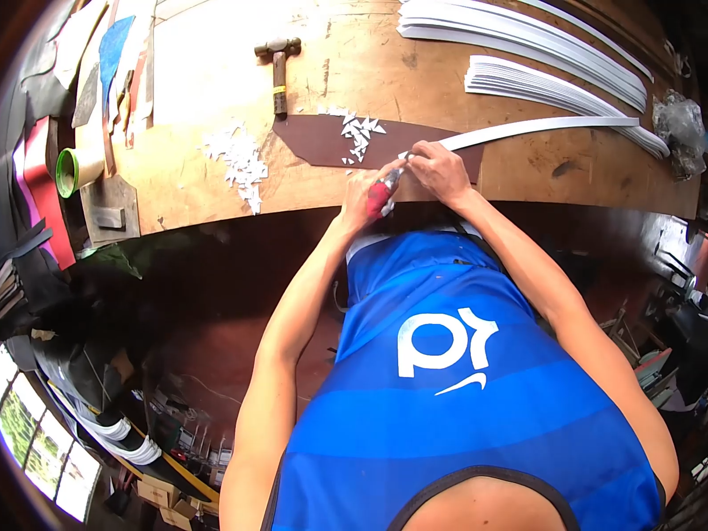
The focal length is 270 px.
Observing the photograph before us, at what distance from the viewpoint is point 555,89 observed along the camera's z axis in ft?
1.23

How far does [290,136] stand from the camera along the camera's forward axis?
468mm

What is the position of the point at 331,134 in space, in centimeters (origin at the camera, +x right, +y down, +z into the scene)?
(-4.6, -24.2, 46.3)

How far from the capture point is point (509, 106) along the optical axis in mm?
416

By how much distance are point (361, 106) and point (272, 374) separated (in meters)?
0.46

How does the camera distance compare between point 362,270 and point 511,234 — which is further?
point 362,270

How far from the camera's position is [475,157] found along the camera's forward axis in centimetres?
47.1

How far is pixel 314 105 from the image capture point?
441mm

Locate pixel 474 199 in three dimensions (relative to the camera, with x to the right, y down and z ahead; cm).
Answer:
(19.1, -10.7, 39.6)

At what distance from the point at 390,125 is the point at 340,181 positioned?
14.3 cm

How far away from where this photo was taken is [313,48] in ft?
1.27

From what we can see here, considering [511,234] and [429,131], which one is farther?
[429,131]

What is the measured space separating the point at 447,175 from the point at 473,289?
195 mm

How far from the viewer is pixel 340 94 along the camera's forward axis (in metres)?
0.43

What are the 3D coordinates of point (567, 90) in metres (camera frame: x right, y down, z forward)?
(0.463, -0.402, 0.369)

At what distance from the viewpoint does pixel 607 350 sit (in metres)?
0.18

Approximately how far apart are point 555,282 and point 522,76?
0.43 meters

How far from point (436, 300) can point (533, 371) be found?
14.3cm

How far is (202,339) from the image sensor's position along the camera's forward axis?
1.72 m

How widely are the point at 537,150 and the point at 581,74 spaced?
26.5 centimetres
